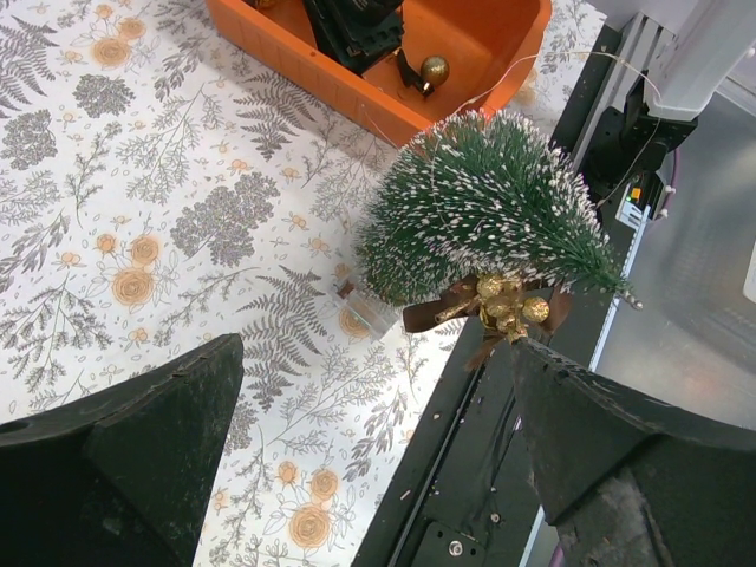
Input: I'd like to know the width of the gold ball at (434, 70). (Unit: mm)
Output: 36
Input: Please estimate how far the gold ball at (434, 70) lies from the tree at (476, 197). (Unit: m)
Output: 0.447
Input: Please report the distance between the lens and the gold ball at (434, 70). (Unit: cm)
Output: 58.3
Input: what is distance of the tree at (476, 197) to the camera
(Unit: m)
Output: 0.205
